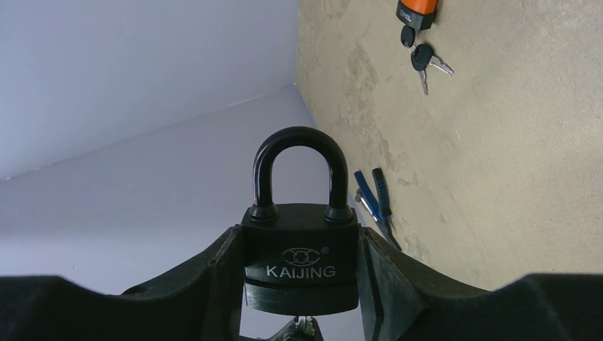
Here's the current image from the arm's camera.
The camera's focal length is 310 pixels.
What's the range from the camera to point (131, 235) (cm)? 77.9
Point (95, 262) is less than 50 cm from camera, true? No
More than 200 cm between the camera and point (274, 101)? No
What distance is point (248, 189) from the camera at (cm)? 83.8
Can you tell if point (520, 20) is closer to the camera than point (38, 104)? Yes
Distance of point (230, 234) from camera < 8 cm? No
